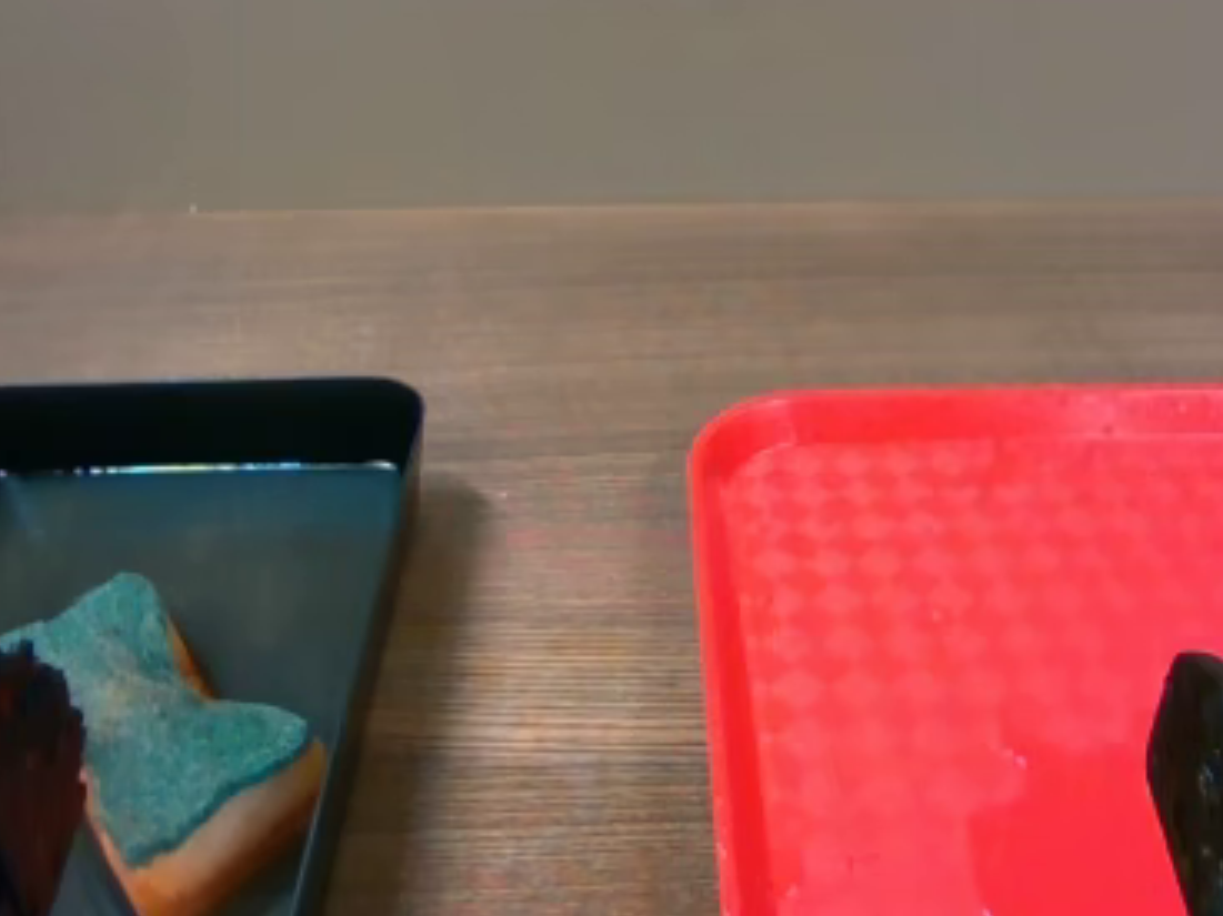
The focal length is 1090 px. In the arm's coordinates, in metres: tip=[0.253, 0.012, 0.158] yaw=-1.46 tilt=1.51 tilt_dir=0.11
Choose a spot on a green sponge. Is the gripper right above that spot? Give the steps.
Green sponge: pixel (181, 747)
Going straight down, the gripper lands: below the picture
Offset right in the picture ≈ -0.105 m
Offset up in the picture ≈ 0.107 m
Picture right, in the arm's axes = (cos(yaw), sin(yaw)) = (cos(-1.46), sin(-1.46)) = (0.111, -0.994)
Picture up, in the arm's axes = (-sin(yaw), cos(yaw)) = (0.994, 0.111)
Move = offset right × picture right + offset up × picture up = -0.105 × (0.111, -0.994) + 0.107 × (0.994, 0.111) = (0.095, 0.116) m
New position = tip + move = (0.253, 0.012) + (0.095, 0.116) = (0.348, 0.128) m
Length of the move = √(0.095² + 0.116²) = 0.150 m
Lined up (within 0.02 m)? 0.150 ≥ 0.02, so no
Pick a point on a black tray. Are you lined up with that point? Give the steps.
Black tray: pixel (224, 491)
Going straight down, the gripper lands: below the picture
Offset right in the picture ≈ -0.143 m
Offset up in the picture ≈ 0.243 m
Picture right, in the arm's axes = (cos(yaw), sin(yaw)) = (cos(-1.46), sin(-1.46)) = (0.111, -0.994)
Picture up, in the arm's axes = (-sin(yaw), cos(yaw)) = (0.994, 0.111)
Move = offset right × picture right + offset up × picture up = -0.143 × (0.111, -0.994) + 0.243 × (0.994, 0.111) = (0.226, 0.169) m
New position = tip + move = (0.253, 0.012) + (0.226, 0.169) = (0.479, 0.181) m
Length of the move = √(0.226² + 0.169²) = 0.282 m
Lined up (within 0.02 m)? 0.282 ≥ 0.02, so no
